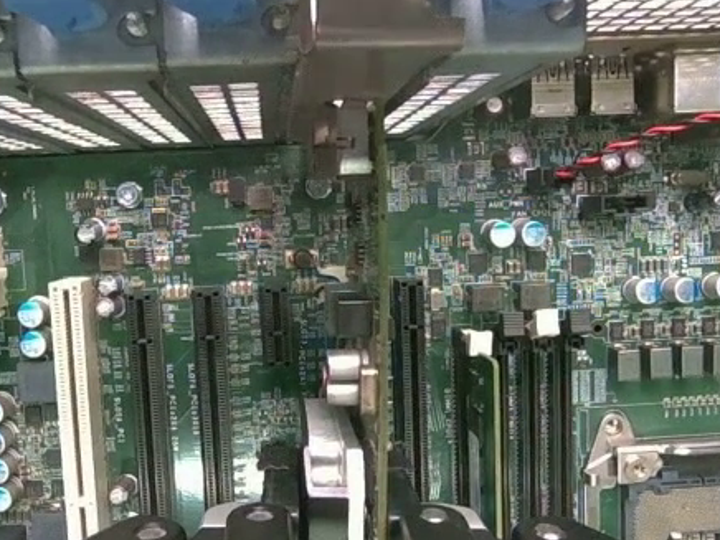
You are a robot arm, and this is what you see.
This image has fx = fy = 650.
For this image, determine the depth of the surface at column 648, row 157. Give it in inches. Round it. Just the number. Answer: 8
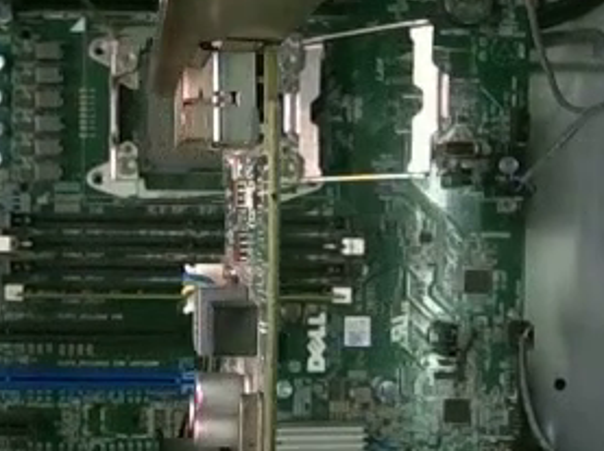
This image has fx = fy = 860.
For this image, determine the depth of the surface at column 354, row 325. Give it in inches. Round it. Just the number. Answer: 15
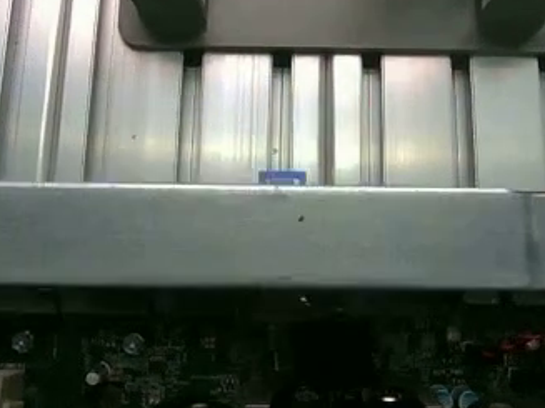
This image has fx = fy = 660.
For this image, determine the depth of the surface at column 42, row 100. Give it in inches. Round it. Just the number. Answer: 11
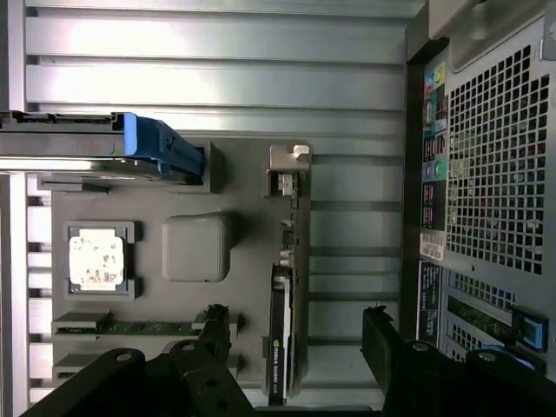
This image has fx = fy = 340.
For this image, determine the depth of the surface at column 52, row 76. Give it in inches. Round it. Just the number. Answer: 11
